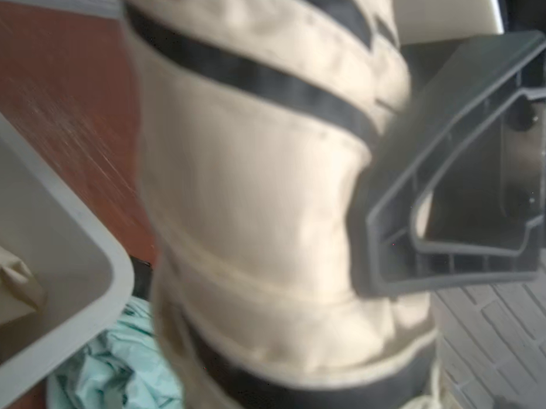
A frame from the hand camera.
Question: So how far away from us is the spot at pixel column 95, row 243 in this picture? Use centimeters. Roughly is fine. Use a full sentence.
Answer: Relative to the camera, the spot at pixel column 95, row 243 sits at a depth of 25cm.

Question: Estimate how far from the lens the spot at pixel column 365, row 233 is. Use centimeters. Roughly is fine. Use a full sentence.
Answer: The spot at pixel column 365, row 233 lies at roughly 6cm from the camera.

Question: What's the distance to the spot at pixel column 64, row 99 from the camera position? Use centimeters. Roughly is fine. Use a full sentence.
Answer: The spot at pixel column 64, row 99 has a depth from the camera of 52cm.

Question: Say how much deeper the spot at pixel column 478, row 381 sits than the spot at pixel column 37, row 240. Use centimeters. Roughly is fine. Use a full sentence.
Answer: The depth of the spot at pixel column 478, row 381 exceeds that of the spot at pixel column 37, row 240 by 43cm.

Question: what is distance of the spot at pixel column 66, row 215 to the camera
Use centimeters. Roughly is fine. Use a full sentence.
Answer: The scene depth at the spot at pixel column 66, row 215 is 25cm.

Question: Give the depth of the spot at pixel column 22, row 268 relative to the camera. Use centimeters. Roughly is fine. Use a full sentence.
Answer: The range from the camera to the spot at pixel column 22, row 268 is 27cm.

